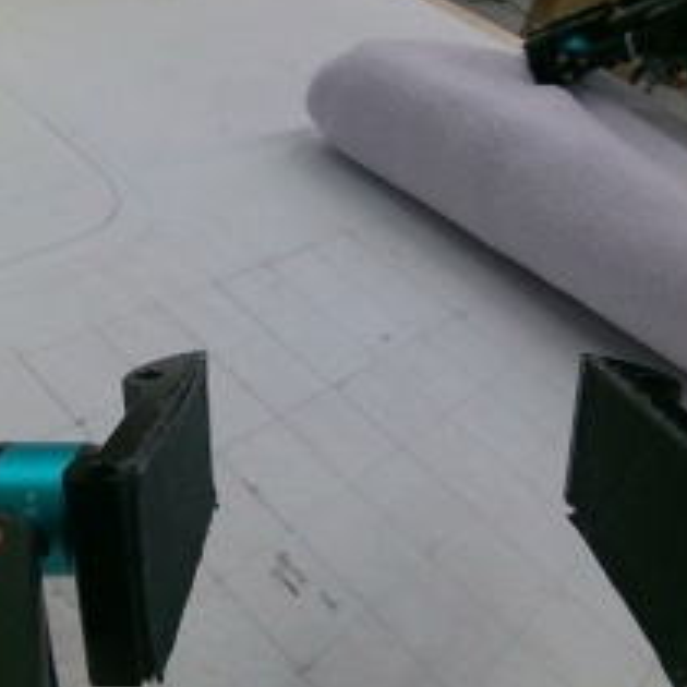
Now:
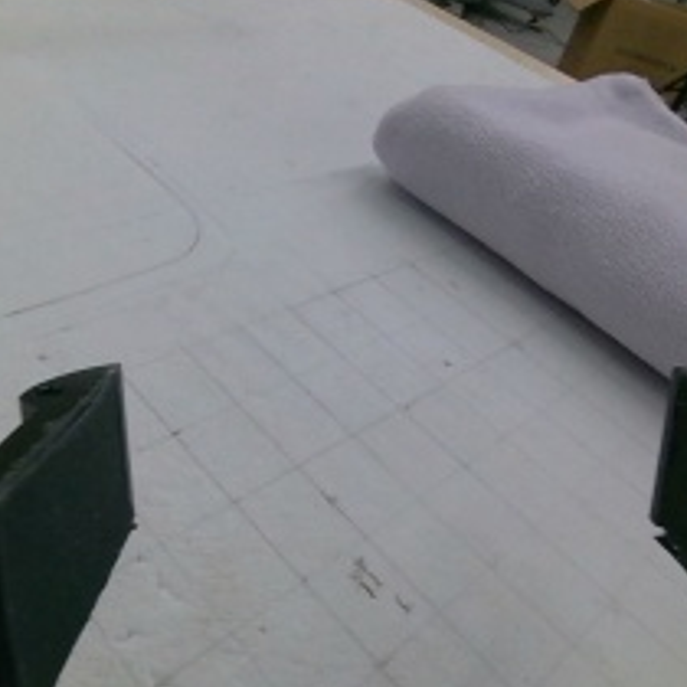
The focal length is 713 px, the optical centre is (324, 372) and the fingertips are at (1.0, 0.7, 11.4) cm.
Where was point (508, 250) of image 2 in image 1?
[452, 212]
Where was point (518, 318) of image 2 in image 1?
[464, 288]
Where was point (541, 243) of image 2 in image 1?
[485, 194]
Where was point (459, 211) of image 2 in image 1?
[399, 172]
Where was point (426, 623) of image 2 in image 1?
[355, 620]
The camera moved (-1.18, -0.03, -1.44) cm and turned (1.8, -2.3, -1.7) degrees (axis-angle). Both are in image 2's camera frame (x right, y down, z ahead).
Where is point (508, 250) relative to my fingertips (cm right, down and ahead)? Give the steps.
Same point in image 1: (452, 212)
Lens distortion: small
Corrected for the turn = (452, 212) rotated by (-1.8, 2.3, 1.7) degrees = (485, 238)
Parallax in x = 485 - 508 = -23 px
Pixels from centre = 485 - 324 = 161 px
Depth = (focal length · move right - pixels from centre · move ahead) / parallax = (713 · (-1.18) - 161 · (-1.44)) / (-23) = (-841.34 - (-231.84)) / (-23) = -609.5 / (-23) = 26.5 cm
Right of the camera = (x - centre x) · depth / focal length = (508 - 324) · 26.5 / 713 = 6.8 cm
Down from the camera = (y - centre y) · depth / focal length = (250 - 372) · 26.5 / 713 = -4.5 cm
Offset = (right, down, depth) - fingertips = (6.8, -4.5, 26.5) - (1.0, 0.7, 11.4) = (5.8, -5.2, 15.1) cm
Between the fingers? no
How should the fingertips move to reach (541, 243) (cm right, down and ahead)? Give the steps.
Same point in image 1: (485, 194)
Lens distortion: small
Corrected for the turn = (485, 194) rotated by (-1.8, 2.3, 1.7) degrees = (519, 221)
Parallax in x = 519 - 541 = -22 px
Pixels from centre = 519 - 324 = 195 px
Depth = (focal length · move right - pixels from centre · move ahead) / parallax = (713 · (-1.18) - 195 · (-1.44)) / (-22) = (-841.34 - (-280.8)) / (-22) = -560.54 / (-22) = 25.5 cm
Right of the camera = (x - centre x) · depth / focal length = (541 - 324) · 25.5 / 713 = 7.8 cm
Down from the camera = (y - centre y) · depth / focal length = (243 - 372) · 25.5 / 713 = -4.6 cm
Offset = (right, down, depth) - fingertips = (7.8, -4.6, 25.5) - (1.0, 0.7, 11.4) = (6.8, -5.3, 14.1) cm
Between the fingers? no
